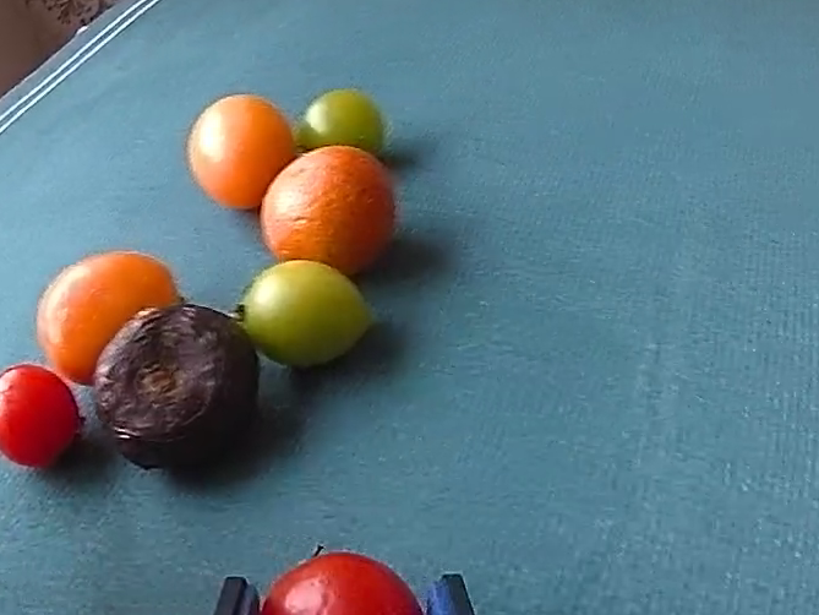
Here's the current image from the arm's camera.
[request] To centre the orange fruit at [102, 292] in the photo, should the orange fruit at [102, 292] be slid right or left, as seen from the camera?
(A) right
(B) left
[reply] (A) right
[request] If a robot mixed up left and right and fetched what it thought was the left one of the orange fruit at [102, 292] and the green fruit at [305, 314] in this image, which would it bring, the green fruit at [305, 314] or the orange fruit at [102, 292]?
(A) the orange fruit
(B) the green fruit
[reply] (B) the green fruit
